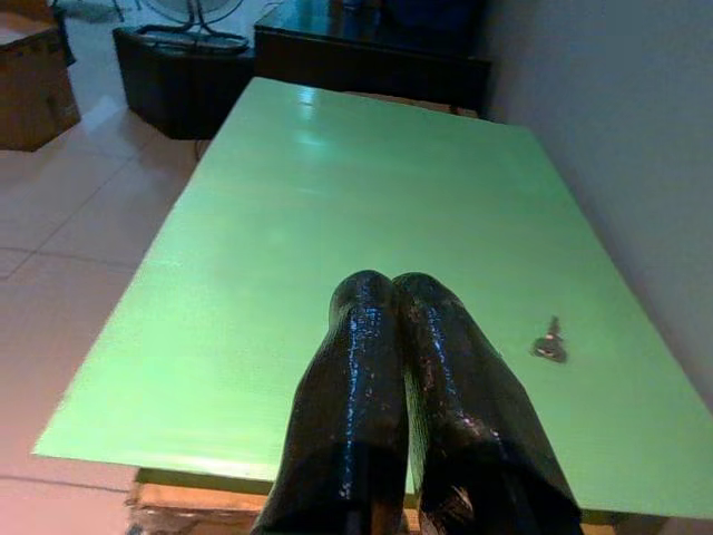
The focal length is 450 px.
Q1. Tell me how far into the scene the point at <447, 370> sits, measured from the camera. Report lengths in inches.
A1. 2.6

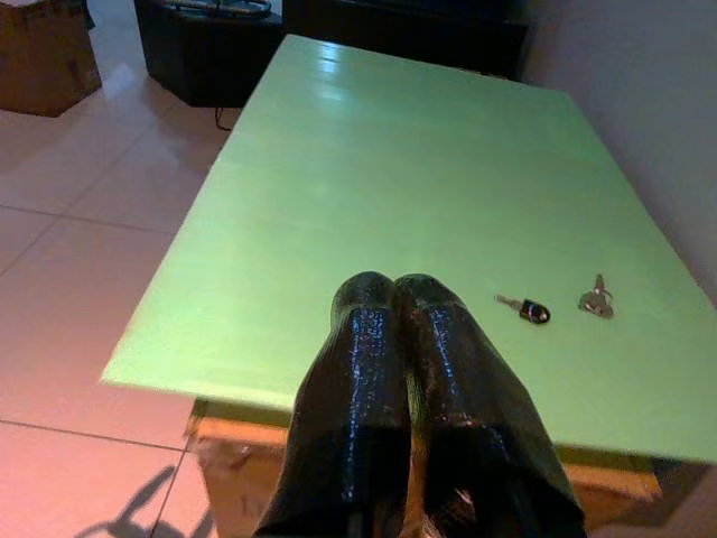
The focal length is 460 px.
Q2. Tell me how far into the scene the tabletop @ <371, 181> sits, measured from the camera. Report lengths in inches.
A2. 17.2

